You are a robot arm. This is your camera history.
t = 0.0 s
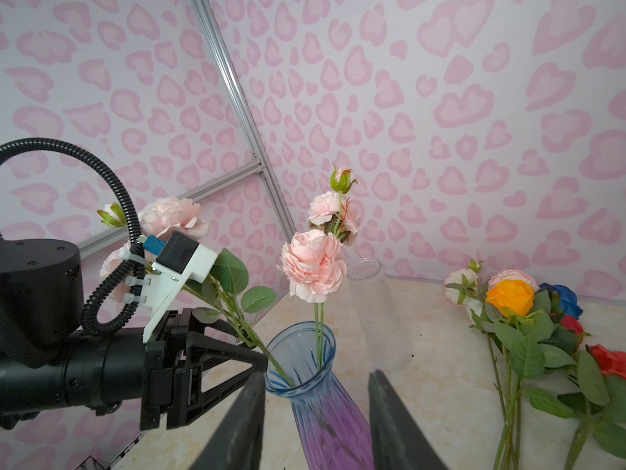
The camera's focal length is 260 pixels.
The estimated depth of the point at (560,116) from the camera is 16.6 inches.
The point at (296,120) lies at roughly 29.7 inches from the camera.
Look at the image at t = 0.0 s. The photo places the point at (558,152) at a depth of 17.4 inches.
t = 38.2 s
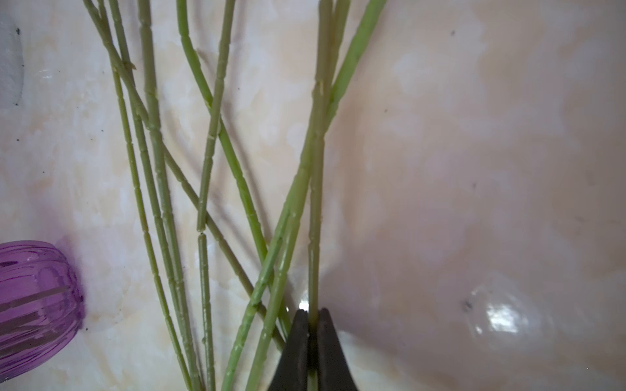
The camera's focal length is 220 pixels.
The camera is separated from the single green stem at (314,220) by 3.5 inches.
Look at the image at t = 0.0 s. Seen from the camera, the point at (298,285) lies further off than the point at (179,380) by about 2.2 inches.
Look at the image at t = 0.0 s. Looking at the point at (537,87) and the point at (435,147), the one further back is the point at (435,147).
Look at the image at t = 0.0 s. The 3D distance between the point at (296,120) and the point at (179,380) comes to 27.0 inches.
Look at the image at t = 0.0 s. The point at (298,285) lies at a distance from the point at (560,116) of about 19.6 inches.
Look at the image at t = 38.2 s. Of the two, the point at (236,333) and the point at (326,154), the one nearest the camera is the point at (326,154).
